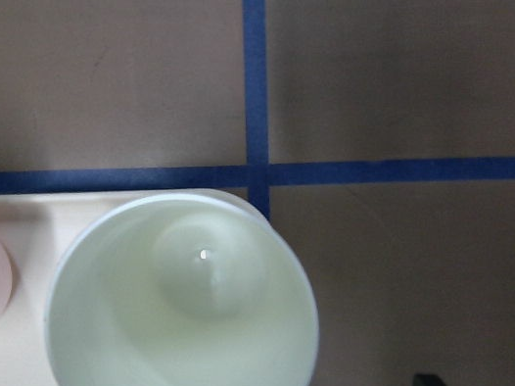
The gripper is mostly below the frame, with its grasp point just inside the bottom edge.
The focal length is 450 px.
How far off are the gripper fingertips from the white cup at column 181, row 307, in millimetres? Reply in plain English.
That's about 62mm.
